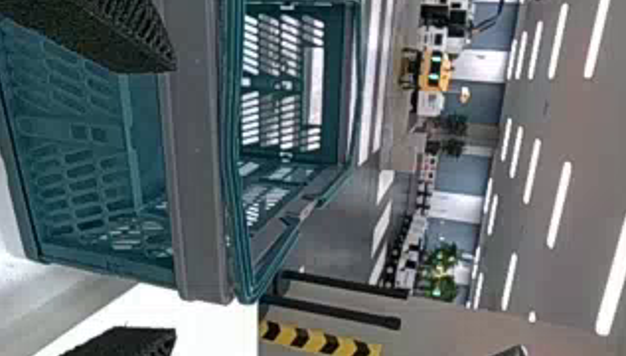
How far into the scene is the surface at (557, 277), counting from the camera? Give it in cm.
534.4 centimeters
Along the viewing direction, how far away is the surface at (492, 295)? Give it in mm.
9292 millimeters
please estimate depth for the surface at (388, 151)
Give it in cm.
664.9 centimeters
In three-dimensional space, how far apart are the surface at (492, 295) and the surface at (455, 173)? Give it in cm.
368.4 centimeters
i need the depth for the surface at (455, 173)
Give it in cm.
1170.2 centimeters
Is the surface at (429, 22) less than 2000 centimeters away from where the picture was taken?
yes
